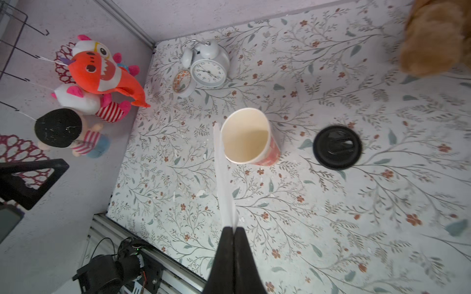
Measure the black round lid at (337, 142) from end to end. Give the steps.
Physical span ~ 8.8 cm
Endpoints: (337, 125), (337, 169)
Span in pixels = 169 - 125 = 44 px
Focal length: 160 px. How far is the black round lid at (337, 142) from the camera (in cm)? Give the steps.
Distance = focal length * physical span / span in pixels = 160 * 8.8 / 44 = 32.0 cm
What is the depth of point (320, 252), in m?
0.330
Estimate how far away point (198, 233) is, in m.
0.454
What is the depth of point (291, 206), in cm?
37.0
